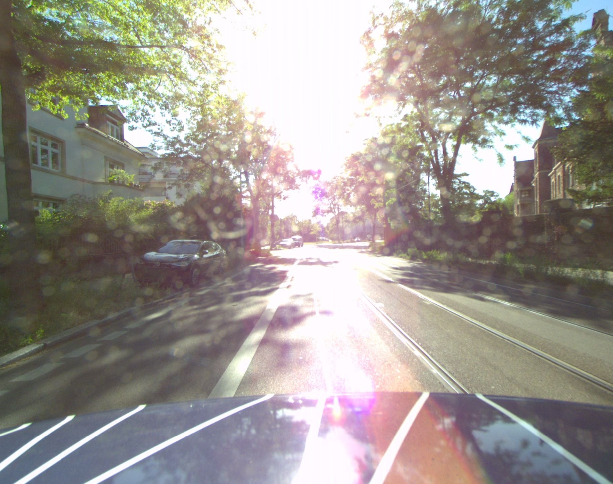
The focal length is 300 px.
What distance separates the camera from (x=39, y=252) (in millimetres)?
12809

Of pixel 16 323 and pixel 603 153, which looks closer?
pixel 16 323

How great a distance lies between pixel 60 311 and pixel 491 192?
3320 inches

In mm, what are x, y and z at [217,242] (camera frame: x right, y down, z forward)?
(-7821, 69, 27601)

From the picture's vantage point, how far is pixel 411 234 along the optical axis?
30816mm

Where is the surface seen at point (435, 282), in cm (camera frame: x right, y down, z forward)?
(474, 148, 1077)

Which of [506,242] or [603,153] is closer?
[603,153]

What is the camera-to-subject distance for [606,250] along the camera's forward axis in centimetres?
999

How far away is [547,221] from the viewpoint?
12.5 m

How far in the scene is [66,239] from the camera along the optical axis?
10.7 m

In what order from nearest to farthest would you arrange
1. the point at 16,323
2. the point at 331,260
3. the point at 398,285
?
the point at 16,323, the point at 398,285, the point at 331,260

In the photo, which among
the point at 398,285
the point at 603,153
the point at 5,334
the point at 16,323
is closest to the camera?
the point at 5,334

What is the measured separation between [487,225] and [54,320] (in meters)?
18.9

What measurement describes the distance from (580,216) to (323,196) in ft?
201

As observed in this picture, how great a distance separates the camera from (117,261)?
43.8 feet

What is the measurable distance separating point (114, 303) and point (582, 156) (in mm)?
18925

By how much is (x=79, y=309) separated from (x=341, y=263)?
1377 centimetres

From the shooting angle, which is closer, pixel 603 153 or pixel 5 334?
pixel 5 334

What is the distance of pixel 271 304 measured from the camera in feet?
26.1

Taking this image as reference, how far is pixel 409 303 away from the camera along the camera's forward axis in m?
7.33

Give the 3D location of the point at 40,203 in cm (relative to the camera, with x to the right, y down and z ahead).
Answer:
(-1323, -191, 1600)

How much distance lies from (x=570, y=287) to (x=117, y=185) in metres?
23.1

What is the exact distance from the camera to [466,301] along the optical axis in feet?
24.3
